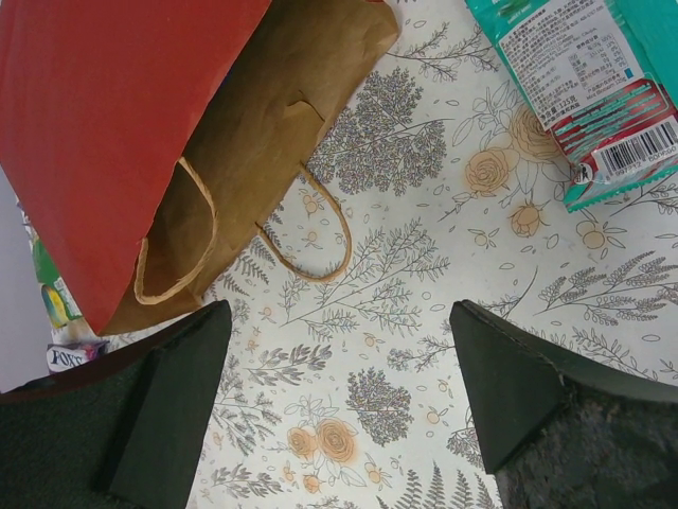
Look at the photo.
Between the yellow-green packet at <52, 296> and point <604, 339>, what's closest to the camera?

point <604, 339>

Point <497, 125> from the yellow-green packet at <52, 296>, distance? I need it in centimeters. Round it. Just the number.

60

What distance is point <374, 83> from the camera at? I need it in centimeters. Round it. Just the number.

30

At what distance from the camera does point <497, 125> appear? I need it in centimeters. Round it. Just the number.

26

